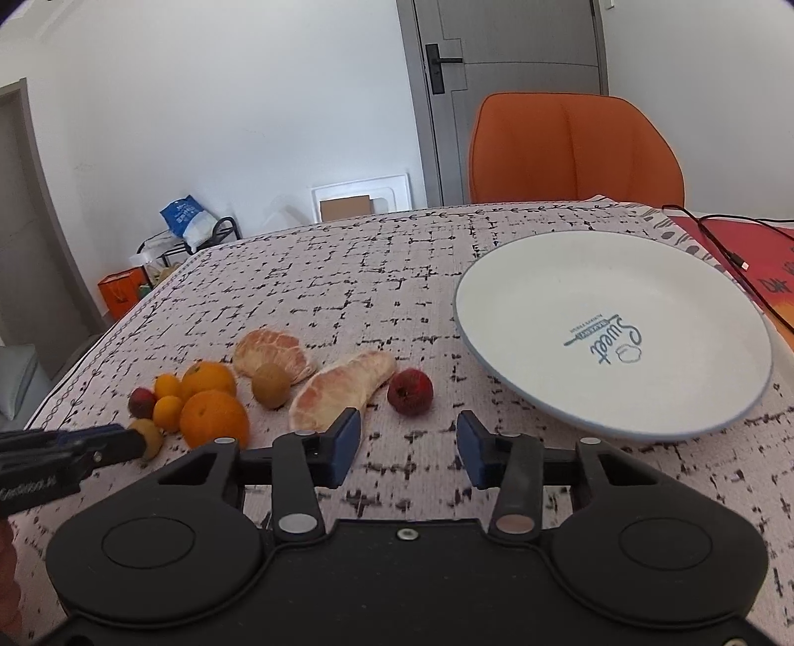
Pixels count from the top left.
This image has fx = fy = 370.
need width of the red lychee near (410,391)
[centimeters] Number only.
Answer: 2.4
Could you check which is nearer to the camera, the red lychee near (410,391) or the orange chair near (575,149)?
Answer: red lychee
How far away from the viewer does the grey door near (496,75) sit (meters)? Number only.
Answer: 1.240
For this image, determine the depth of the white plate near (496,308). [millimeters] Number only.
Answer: 226
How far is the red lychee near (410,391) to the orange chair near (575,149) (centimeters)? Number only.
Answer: 68.2
